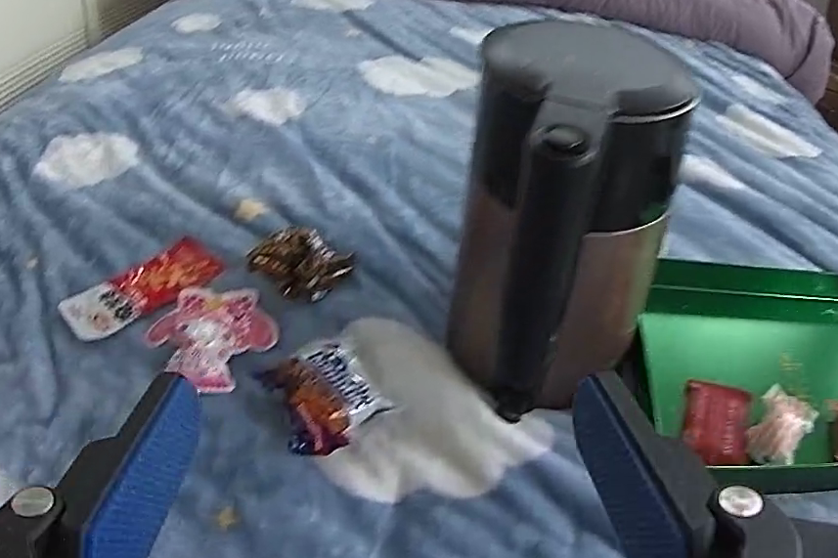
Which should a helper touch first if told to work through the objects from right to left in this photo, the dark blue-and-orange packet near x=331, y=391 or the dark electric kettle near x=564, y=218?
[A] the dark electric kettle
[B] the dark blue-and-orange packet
[A] the dark electric kettle
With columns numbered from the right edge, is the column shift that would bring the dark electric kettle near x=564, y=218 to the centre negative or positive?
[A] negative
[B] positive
[B] positive
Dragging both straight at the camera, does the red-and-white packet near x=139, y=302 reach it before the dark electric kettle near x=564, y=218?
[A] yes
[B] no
[B] no
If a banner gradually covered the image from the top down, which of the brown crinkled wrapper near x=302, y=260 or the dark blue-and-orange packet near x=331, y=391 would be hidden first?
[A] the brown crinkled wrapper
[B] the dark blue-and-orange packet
[A] the brown crinkled wrapper
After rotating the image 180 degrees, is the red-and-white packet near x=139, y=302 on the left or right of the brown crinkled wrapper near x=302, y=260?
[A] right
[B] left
[A] right
